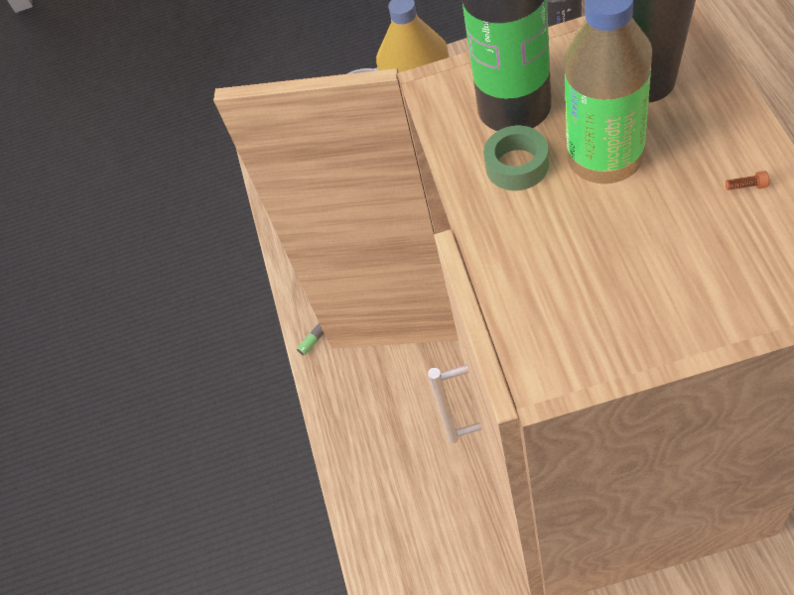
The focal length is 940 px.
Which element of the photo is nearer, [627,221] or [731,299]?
[731,299]

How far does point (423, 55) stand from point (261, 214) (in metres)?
0.374

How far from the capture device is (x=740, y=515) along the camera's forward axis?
912mm

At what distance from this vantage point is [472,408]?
3.752ft

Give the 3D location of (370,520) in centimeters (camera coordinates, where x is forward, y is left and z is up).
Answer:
(109.1, 3.0, -25.7)

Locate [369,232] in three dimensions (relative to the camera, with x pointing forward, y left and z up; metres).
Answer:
(0.998, 0.029, 0.069)

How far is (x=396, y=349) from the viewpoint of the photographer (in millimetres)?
1204

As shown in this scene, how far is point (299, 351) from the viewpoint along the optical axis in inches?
47.98

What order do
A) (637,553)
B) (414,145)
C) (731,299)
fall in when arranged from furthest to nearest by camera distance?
1. (637,553)
2. (414,145)
3. (731,299)

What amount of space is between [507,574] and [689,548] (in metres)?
0.195

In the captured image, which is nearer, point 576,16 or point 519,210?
point 519,210

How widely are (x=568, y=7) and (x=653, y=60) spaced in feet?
2.392

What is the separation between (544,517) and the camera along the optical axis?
2.551ft

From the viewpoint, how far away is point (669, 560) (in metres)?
0.986

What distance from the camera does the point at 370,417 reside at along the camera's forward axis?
116.0 centimetres

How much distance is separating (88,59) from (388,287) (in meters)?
2.247

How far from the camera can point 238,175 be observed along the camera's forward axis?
2614mm
